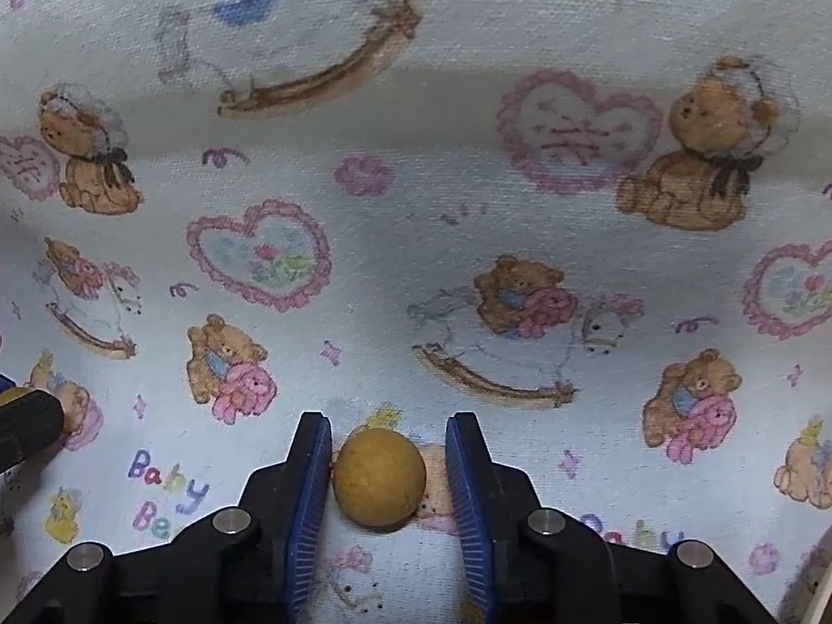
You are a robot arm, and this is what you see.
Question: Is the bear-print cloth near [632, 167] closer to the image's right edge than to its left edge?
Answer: yes

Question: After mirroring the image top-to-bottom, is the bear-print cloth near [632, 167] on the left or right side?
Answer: right

